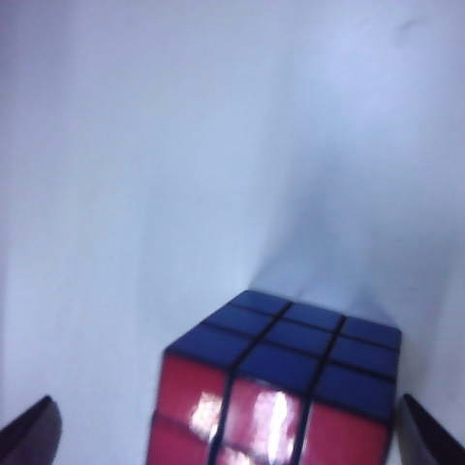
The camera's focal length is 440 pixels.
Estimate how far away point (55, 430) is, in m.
0.086
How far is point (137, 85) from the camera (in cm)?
17.4
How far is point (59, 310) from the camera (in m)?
0.199
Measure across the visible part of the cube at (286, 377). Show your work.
Actual span ≈ 6.1 cm
Edges: (160, 377), (395, 377)
Span in pixels = 395 - 160 = 235 px
